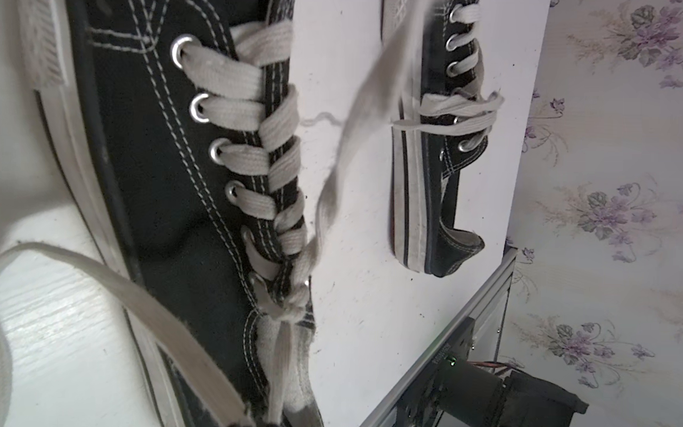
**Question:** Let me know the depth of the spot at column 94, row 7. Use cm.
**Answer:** about 9.0 cm

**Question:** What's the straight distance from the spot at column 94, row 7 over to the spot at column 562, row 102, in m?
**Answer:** about 0.708 m

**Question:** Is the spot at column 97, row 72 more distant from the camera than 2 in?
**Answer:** yes

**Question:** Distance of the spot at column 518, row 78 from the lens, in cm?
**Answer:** about 52.2 cm

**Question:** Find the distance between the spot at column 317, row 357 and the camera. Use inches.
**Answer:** about 11.1 in

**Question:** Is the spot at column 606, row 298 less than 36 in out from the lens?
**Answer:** yes

